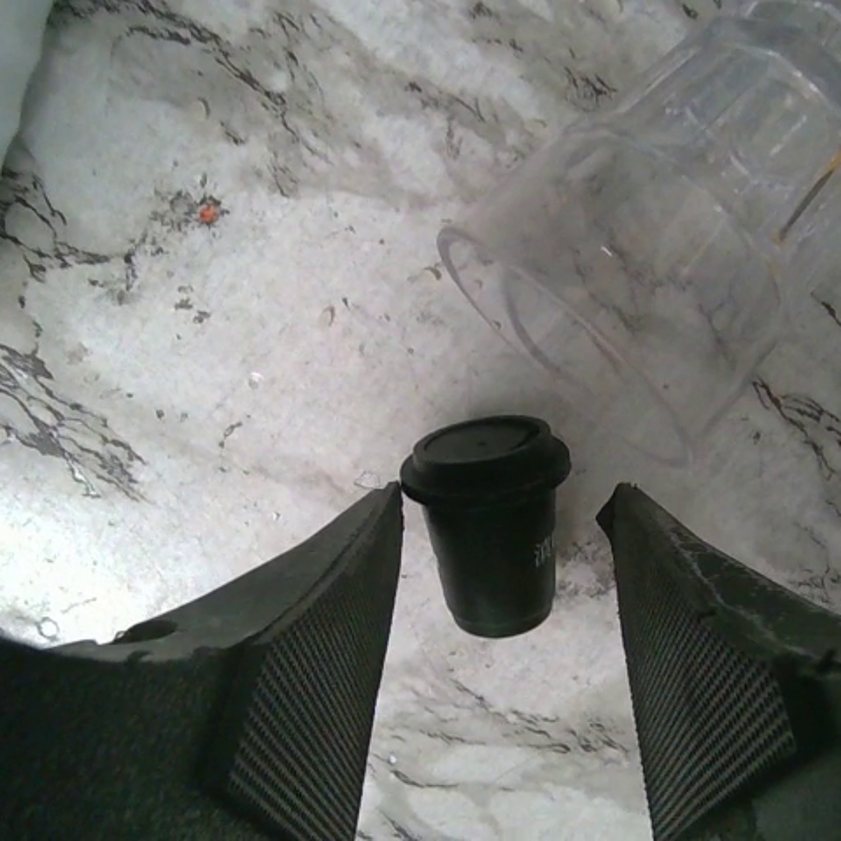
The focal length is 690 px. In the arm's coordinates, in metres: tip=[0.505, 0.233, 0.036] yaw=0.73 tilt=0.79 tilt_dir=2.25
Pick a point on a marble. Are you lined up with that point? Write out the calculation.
Marble: pixel (216, 332)
Going straight down, the gripper lands at: (491, 507)
Gap right in the picture ≈ -0.064 m
Gap up in the picture ≈ 0.038 m
Picture right, in the arm's axes = (cos(yaw), sin(yaw)) = (cos(0.73), sin(0.73)) = (0.745, 0.667)
Picture up, in the arm's axes = (-sin(yaw), cos(yaw)) = (-0.667, 0.745)
Move = gap right · picture right + gap up · picture up = -0.064 · (0.745, 0.667) + 0.038 · (-0.667, 0.745) = (-0.073, -0.014) m
New position = tip + move = (0.505, 0.233) + (-0.073, -0.014) = (0.432, 0.219) m
Length of the move = √((-0.073)² + (-0.014)²) = 0.074 m
Lined up (within 0.02 m)? 0.074 ≥ 0.02, so no
